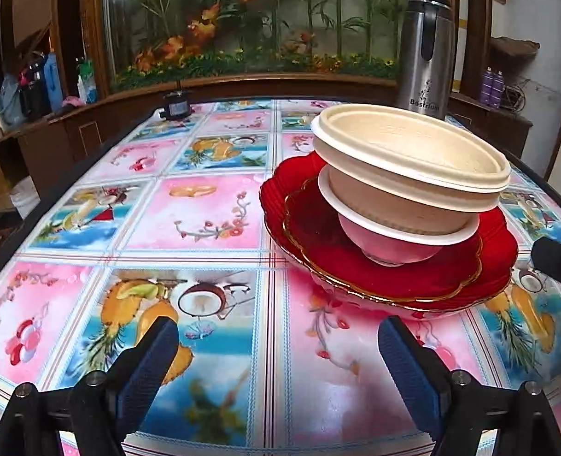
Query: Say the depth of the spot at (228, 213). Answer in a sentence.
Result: The spot at (228, 213) appears at a camera distance of 27 centimeters.
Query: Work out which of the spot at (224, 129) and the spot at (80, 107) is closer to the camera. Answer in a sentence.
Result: Between the spot at (224, 129) and the spot at (80, 107), the one that comes first in depth is the spot at (224, 129).
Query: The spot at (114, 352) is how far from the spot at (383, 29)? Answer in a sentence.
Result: The actual distance between the spot at (383, 29) and the spot at (114, 352) is close to 161 centimeters.
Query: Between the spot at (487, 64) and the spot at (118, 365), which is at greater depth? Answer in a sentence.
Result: Measured from the camera, the farther of the spot at (487, 64) and the spot at (118, 365) is the spot at (487, 64).
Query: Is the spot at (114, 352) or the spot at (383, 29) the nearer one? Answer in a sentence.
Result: Comparing the spot at (114, 352) with the spot at (383, 29), the nearer to the camera is the spot at (114, 352).
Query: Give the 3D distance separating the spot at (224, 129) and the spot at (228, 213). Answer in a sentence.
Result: The spot at (224, 129) and the spot at (228, 213) are 27 centimeters apart.
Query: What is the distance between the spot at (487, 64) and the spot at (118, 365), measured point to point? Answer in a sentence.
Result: A straight line from the spot at (487, 64) to the spot at (118, 365) would be 184 centimeters long.
